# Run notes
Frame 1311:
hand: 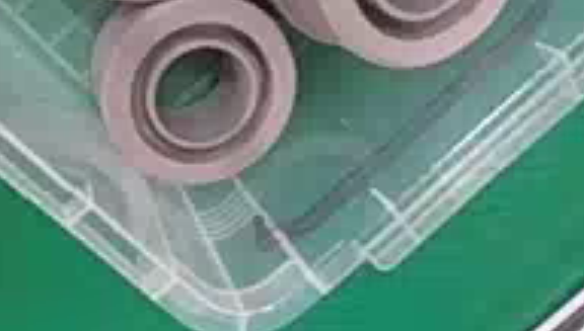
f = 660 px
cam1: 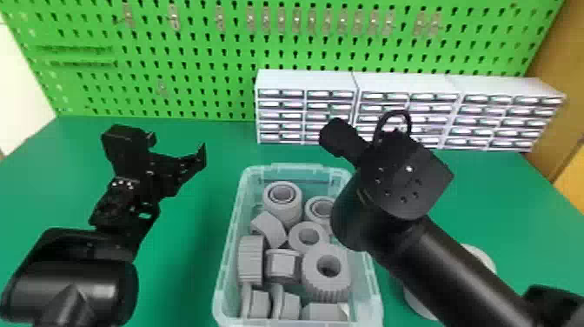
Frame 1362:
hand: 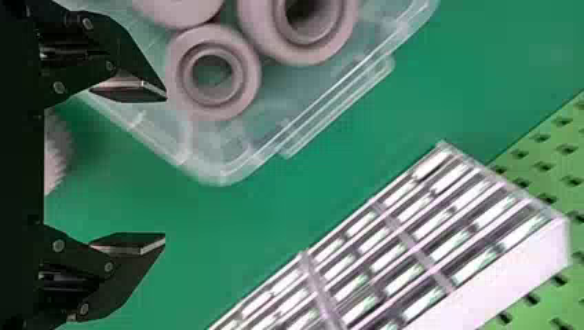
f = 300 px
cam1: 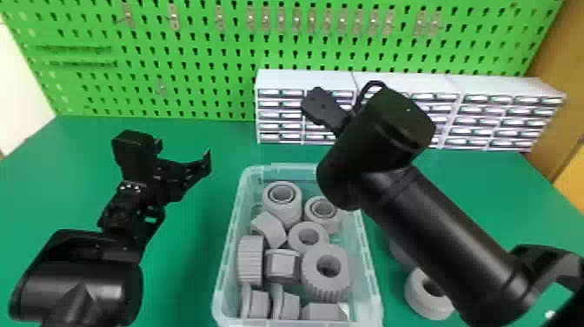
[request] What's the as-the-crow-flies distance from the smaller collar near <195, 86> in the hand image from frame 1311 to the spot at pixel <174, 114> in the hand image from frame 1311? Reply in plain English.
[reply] The Euclidean distance from the smaller collar near <195, 86> in the hand image from frame 1311 to the spot at pixel <174, 114> in the hand image from frame 1311 measures 2.1 cm.
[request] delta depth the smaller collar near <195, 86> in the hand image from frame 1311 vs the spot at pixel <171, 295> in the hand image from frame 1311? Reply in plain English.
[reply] The smaller collar near <195, 86> in the hand image from frame 1311 sits deeper in the scene than the spot at pixel <171, 295> in the hand image from frame 1311, by 11.0 cm.
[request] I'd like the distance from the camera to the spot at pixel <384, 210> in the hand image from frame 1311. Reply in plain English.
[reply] From the lens, the spot at pixel <384, 210> in the hand image from frame 1311 is about 28.2 cm away.
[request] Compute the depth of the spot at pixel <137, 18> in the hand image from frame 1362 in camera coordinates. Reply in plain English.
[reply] From the lens, the spot at pixel <137, 18> in the hand image from frame 1362 is about 30.4 cm away.
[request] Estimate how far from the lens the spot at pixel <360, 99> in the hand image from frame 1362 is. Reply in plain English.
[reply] The spot at pixel <360, 99> in the hand image from frame 1362 is at a depth of 45.2 cm.
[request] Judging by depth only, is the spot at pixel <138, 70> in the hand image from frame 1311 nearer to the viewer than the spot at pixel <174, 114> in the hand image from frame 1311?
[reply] yes
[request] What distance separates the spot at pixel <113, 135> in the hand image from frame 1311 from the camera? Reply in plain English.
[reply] The z-distance from the camera to the spot at pixel <113, 135> in the hand image from frame 1311 is 30.7 cm.
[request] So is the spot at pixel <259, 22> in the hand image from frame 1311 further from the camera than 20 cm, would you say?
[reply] yes
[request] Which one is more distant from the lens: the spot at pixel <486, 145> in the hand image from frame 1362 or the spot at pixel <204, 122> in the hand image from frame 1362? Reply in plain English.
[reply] Of the spot at pixel <486, 145> in the hand image from frame 1362 and the spot at pixel <204, 122> in the hand image from frame 1362, the one farther from the camera is the spot at pixel <486, 145> in the hand image from frame 1362.
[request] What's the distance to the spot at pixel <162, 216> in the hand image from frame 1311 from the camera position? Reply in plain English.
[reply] The spot at pixel <162, 216> in the hand image from frame 1311 lies at roughly 29.2 cm from the camera.
